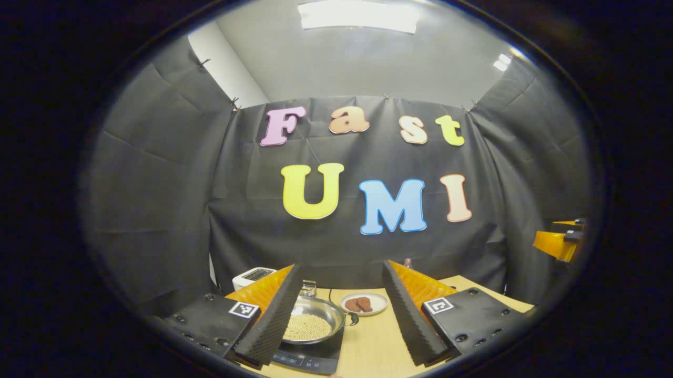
### At what distance from the camera does pixel 305,112 appear?
approx. 1076 millimeters

### Which sits in front relative to the camera, pixel 310,229 or pixel 409,118?
pixel 310,229

### So is pixel 330,111 further from the camera than 600 millimeters, would you say? Write 1 for yes and 0 for no.
1

### Work out how far pixel 237,272 is from the camera's viewpoint.
approx. 779 millimeters

### Is the gap between the camera and pixel 445,166 smaller than 1600 millimeters? Write 1 for yes and 0 for no.
1

### How far back from the lens is pixel 253,103?
approx. 1944 millimeters

